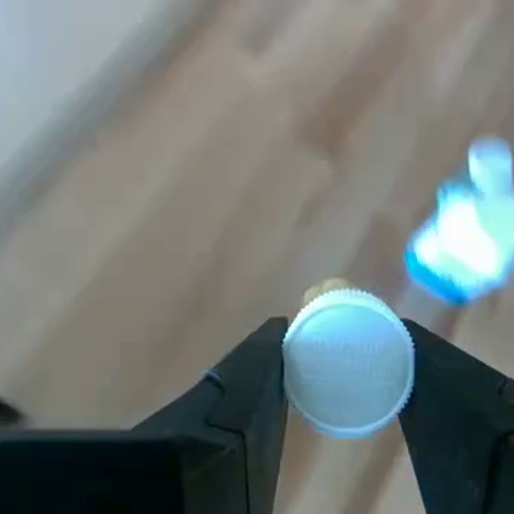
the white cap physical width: 26 millimetres
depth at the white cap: 88 millimetres
